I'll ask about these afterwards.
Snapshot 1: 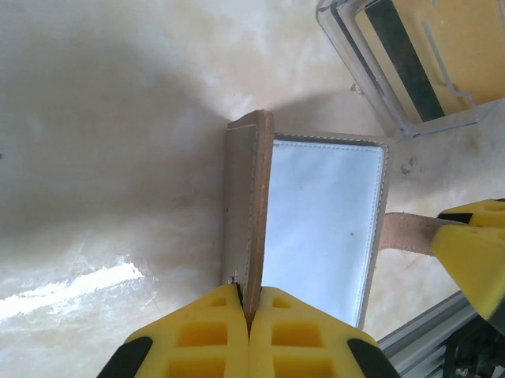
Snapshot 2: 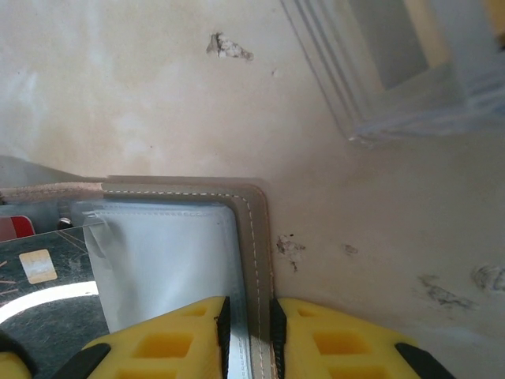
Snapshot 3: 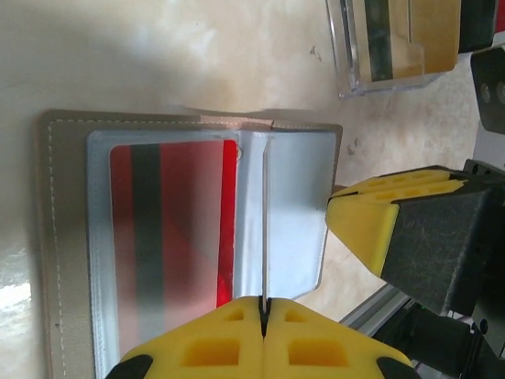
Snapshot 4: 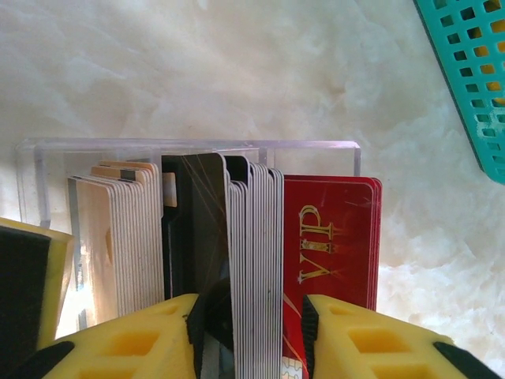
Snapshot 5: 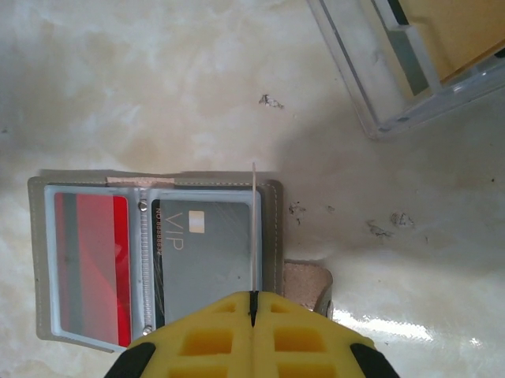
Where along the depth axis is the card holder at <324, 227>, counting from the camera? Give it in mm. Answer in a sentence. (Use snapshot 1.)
The card holder at <324, 227> lies at roughly 148 mm from the camera.
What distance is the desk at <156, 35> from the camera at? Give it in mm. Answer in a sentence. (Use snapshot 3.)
The distance from the camera to the desk at <156, 35> is 127 mm.
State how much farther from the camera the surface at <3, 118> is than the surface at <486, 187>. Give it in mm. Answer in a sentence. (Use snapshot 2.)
The extra depth of the surface at <3, 118> over the surface at <486, 187> is 57 mm.
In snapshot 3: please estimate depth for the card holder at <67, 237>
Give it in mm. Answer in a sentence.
The distance from the camera to the card holder at <67, 237> is 117 mm.
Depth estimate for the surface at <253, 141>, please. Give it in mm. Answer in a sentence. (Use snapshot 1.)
The surface at <253, 141> appears at a camera distance of 84 mm.
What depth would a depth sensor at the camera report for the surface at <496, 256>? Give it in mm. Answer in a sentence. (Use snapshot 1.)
The estimated depth of the surface at <496, 256> from the camera is 128 mm.
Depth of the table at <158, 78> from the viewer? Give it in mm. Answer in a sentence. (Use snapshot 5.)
The camera depth at the table at <158, 78> is 167 mm.
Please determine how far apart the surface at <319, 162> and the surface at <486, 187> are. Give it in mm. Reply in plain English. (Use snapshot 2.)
Straight-line distance, the surface at <319, 162> to the surface at <486, 187>: 35 mm.
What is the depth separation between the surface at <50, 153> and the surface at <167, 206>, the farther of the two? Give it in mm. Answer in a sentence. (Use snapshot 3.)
Measured from the camera, the surface at <167, 206> sits behind the surface at <50, 153> by 29 mm.
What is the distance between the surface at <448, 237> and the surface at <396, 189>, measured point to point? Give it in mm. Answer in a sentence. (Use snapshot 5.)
A string stretched from the surface at <448, 237> to the surface at <396, 189> would measure 29 mm.
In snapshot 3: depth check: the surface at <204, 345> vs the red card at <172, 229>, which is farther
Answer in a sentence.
Between the surface at <204, 345> and the red card at <172, 229>, the greater distance from the camera belongs to the red card at <172, 229>.
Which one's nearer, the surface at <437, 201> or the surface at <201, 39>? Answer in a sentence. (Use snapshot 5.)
In the comparison between the surface at <437, 201> and the surface at <201, 39>, the closer to the camera is the surface at <437, 201>.
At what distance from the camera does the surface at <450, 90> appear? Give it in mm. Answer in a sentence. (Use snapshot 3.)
The surface at <450, 90> appears at a camera distance of 408 mm.
